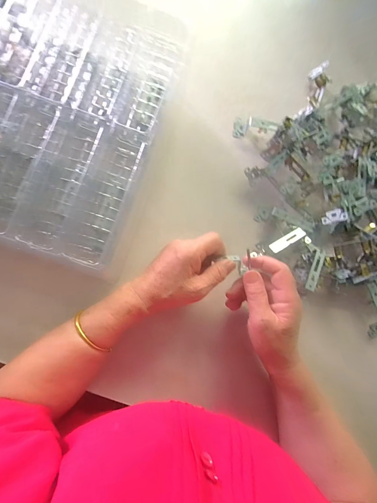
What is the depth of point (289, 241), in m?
0.38
